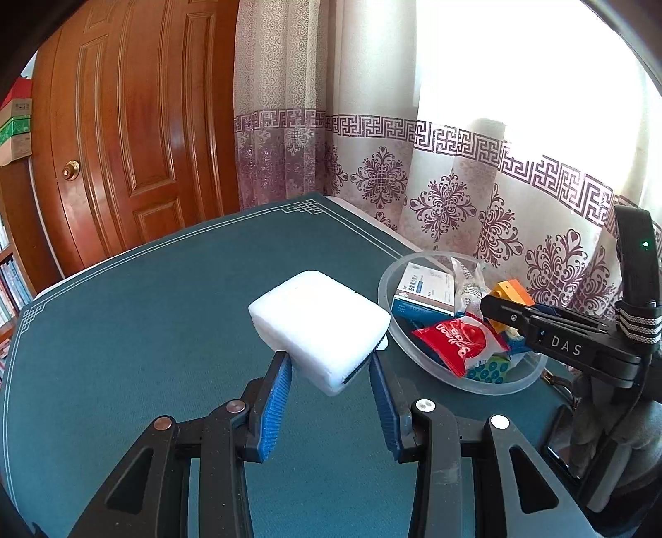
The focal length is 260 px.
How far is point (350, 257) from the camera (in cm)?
38.0
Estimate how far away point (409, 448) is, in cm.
6.4
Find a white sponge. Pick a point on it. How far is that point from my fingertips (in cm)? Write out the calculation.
Where the fingertips would meet: pixel (332, 357), depth ≈ 13.1 cm
White sponge: pixel (313, 318), depth ≈ 11.4 cm
Ahead = object depth - fingertip depth = 11.4 - 13.1 = -1.7 cm
Right of the fingertips ≈ -0.9 cm
Down from the fingertips ≈ -2.2 cm
Straight-line distance = √(ahead² + right² + down²) = √((-1.7)² + (-0.9)² + (-2.2)²) = 2.9 cm
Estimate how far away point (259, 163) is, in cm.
52.2
